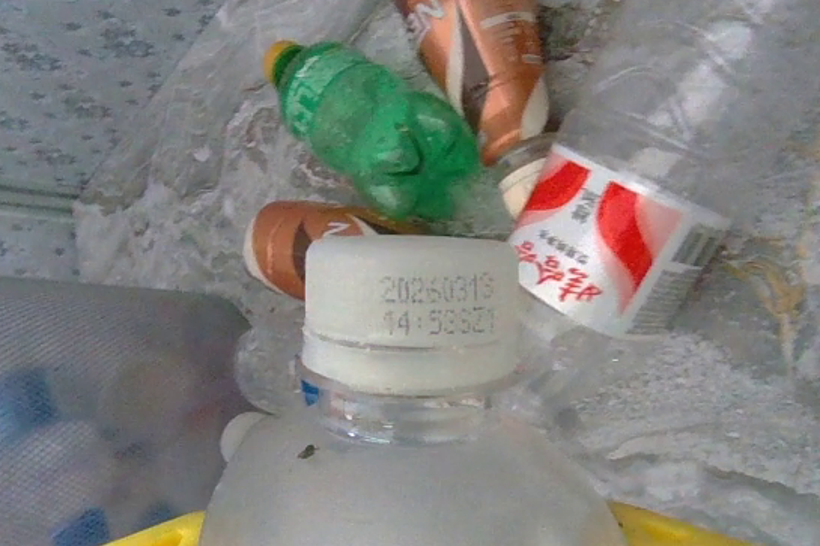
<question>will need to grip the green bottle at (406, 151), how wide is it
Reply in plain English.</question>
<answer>About 5.5 cm.</answer>
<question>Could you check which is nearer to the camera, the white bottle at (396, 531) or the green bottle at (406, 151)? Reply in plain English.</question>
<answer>the white bottle</answer>
